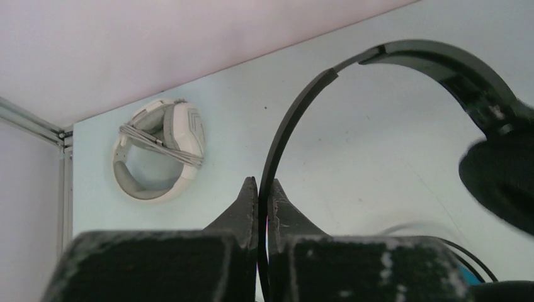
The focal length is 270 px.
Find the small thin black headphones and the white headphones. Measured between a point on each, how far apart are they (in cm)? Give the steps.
Small thin black headphones: pixel (495, 169), depth: about 12.9 cm
White headphones: pixel (164, 129), depth: about 48.1 cm
Difference in the image plane: about 30.0 cm
Depth difference = 48.1 - 12.9 = 35.2 cm
Straight-line distance = sqrt(difference in the image plane^2 + depth difference^2) = sqrt(30.0^2 + 35.2^2) = 46.2 cm
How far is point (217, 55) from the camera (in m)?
0.598
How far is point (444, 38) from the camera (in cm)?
57.4
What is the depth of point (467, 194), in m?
0.451
